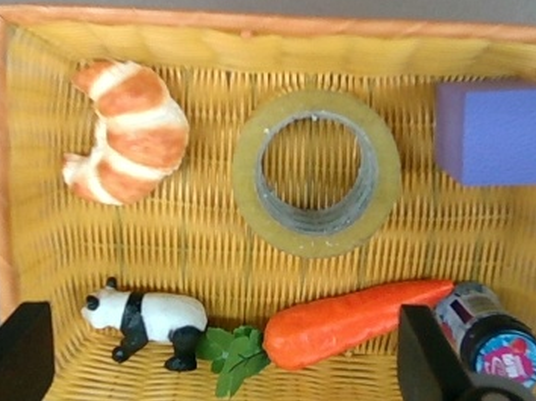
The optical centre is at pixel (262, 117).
(1) Estimate the camera-relative 3D coordinates of the tape. Units: centimeters. Axes: x right, y down, z forward.
Solution: [2.9, 7.7, 39.0]
